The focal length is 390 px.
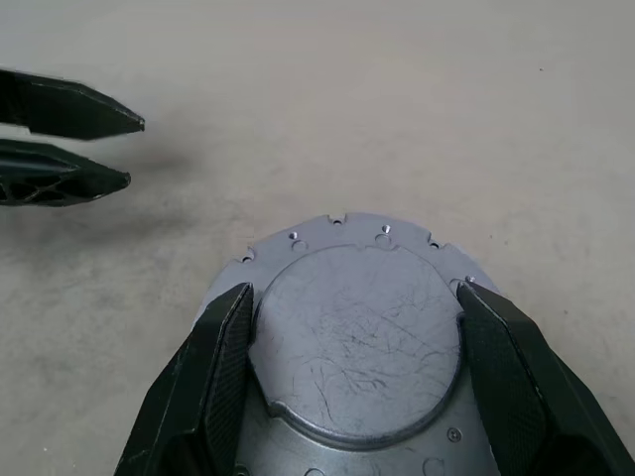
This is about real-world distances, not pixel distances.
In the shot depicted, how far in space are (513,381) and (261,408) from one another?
53 mm

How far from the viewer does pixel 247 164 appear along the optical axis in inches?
8.07

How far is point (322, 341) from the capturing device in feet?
0.315

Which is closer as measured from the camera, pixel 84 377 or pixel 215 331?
pixel 215 331

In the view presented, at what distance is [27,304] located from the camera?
15.5 centimetres

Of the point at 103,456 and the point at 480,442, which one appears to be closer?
the point at 480,442

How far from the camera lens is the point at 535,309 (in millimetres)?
134

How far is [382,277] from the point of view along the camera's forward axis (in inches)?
4.22

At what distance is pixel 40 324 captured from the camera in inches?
5.76

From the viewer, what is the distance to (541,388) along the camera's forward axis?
0.065 meters

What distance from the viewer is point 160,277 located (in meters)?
0.158

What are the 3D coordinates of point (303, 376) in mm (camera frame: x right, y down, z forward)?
(-2, 32, 91)

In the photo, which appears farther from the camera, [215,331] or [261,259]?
[261,259]

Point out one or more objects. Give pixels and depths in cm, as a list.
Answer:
- lid (356,327): 9.8 cm

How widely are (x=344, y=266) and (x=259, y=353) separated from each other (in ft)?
0.109

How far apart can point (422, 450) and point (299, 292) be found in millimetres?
47

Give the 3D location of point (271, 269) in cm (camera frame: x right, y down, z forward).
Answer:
(-1.1, 0.8, 11.3)

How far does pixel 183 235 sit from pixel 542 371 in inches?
5.70
